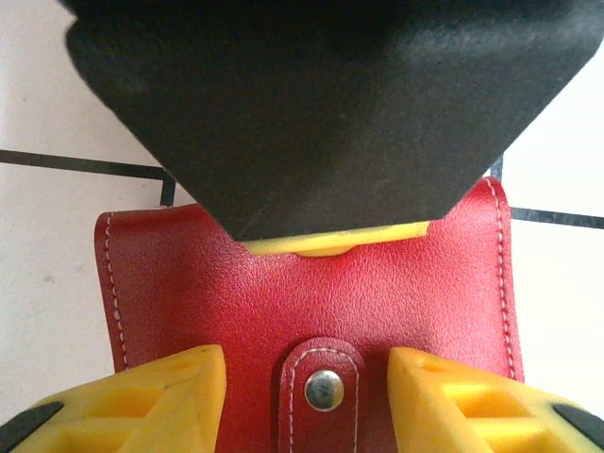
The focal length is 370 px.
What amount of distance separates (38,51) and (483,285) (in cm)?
14.7

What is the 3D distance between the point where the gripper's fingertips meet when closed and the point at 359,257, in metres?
0.030

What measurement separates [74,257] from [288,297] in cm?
6.8

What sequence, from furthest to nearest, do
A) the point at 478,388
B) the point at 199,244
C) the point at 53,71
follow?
the point at 53,71, the point at 199,244, the point at 478,388

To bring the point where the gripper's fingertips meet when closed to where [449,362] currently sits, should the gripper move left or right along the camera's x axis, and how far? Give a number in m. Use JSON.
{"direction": "right", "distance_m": 0.031}

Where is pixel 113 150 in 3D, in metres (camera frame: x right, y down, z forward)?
(-0.057, -0.024, 0.113)

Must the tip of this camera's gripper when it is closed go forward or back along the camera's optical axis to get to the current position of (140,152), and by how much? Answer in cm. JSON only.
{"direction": "forward", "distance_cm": 2.0}

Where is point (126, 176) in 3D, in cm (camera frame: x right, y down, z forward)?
(-5.3, -1.6, 11.3)

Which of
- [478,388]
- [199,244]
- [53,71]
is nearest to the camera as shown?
[478,388]

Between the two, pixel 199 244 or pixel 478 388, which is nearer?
pixel 478 388

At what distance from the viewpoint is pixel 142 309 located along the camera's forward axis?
9.4cm

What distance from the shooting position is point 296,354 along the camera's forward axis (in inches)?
3.57

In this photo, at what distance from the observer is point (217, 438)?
9.4 cm

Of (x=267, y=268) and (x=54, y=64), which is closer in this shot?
(x=267, y=268)

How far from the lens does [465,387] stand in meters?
0.069

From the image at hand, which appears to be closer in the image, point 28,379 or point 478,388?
point 478,388

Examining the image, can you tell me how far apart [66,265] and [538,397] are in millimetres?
123

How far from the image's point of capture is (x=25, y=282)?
0.364 feet

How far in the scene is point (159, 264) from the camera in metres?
0.094

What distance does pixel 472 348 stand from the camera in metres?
0.094

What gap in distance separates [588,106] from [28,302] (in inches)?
7.22

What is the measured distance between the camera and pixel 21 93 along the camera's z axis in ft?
0.374

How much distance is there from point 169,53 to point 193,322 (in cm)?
7.2

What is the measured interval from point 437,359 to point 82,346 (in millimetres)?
99

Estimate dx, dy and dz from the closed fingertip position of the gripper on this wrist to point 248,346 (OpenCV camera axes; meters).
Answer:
(-0.014, -0.004, 0.000)

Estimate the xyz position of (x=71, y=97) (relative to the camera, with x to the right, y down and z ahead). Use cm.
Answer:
(-7.1, -4.0, 11.4)

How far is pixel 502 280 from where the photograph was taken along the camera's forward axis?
0.095 meters
